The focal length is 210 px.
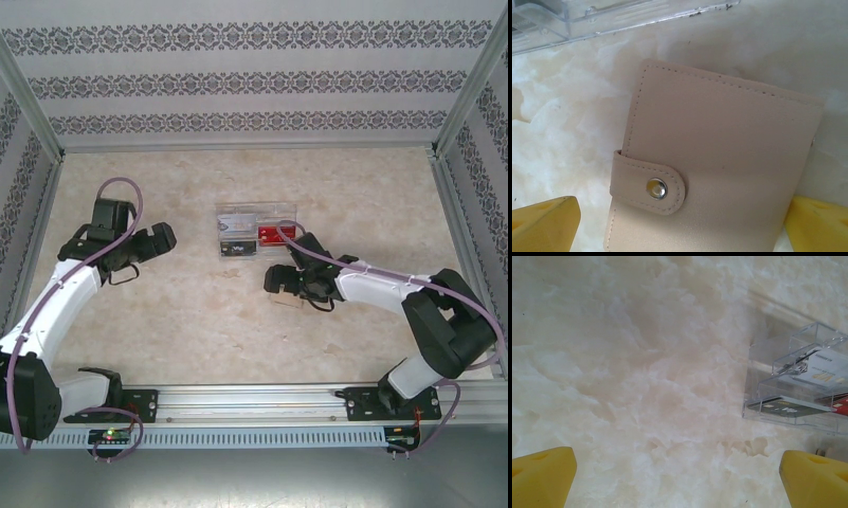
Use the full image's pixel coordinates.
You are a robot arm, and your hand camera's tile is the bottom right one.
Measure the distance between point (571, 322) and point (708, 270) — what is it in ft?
0.619

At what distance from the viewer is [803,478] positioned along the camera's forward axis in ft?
0.258

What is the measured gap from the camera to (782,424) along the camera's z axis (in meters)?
0.303

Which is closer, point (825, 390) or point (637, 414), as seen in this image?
point (637, 414)

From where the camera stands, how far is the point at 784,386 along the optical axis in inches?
10.34

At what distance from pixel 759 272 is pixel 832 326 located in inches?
6.93

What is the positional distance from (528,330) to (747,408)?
0.270m

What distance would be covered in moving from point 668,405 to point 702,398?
0.046 metres

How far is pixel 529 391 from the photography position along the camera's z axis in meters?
0.193

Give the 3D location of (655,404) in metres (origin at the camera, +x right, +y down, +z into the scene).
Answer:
(-0.024, 0.023, 0.237)

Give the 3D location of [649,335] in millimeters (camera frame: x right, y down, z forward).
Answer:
(-31, -56, 241)

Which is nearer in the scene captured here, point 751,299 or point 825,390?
point 825,390

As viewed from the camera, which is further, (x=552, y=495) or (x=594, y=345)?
(x=594, y=345)

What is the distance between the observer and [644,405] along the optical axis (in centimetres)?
23.3

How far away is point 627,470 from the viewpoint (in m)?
0.219

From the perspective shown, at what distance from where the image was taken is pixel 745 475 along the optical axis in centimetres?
27.3

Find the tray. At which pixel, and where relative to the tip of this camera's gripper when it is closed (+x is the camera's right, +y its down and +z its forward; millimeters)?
(795,387), offset (153, -29, 171)

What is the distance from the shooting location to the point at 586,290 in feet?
0.722
